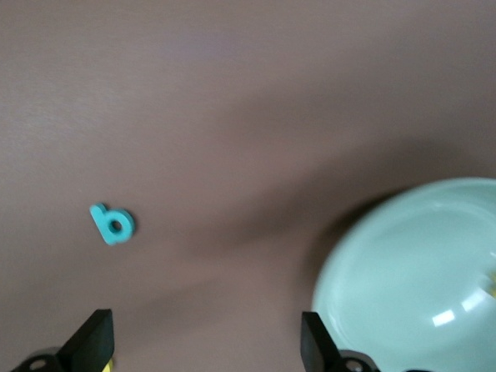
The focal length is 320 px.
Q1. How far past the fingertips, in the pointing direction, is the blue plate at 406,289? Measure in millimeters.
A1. Approx. 96 millimeters

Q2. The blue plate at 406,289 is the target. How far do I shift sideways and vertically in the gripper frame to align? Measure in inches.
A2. 6 inches to the right, then 1 inch down

